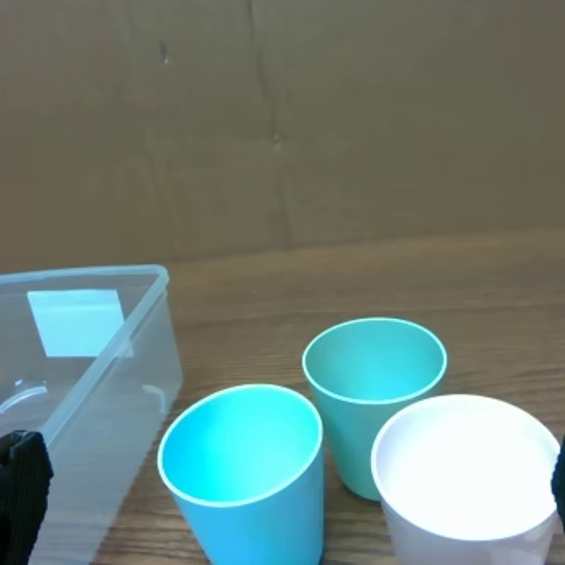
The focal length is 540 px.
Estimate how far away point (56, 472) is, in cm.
25.0
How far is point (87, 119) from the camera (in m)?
0.596
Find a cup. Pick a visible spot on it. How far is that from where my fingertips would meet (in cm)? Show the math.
Where the fingertips would meet: pixel (293, 463), depth: about 9.5 cm
Cup: pixel (376, 358), depth: about 32.9 cm
Ahead = object depth - fingertip depth = 32.9 - 9.5 = 23.4 cm
Right of the fingertips: about 5.1 cm
Down from the fingertips: about 2.2 cm
Straight-line distance = sqrt(ahead^2 + right^2 + down^2) = sqrt(23.4^2 + 5.1^2 + 2.2^2) = 24.1 cm
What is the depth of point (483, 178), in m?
0.572
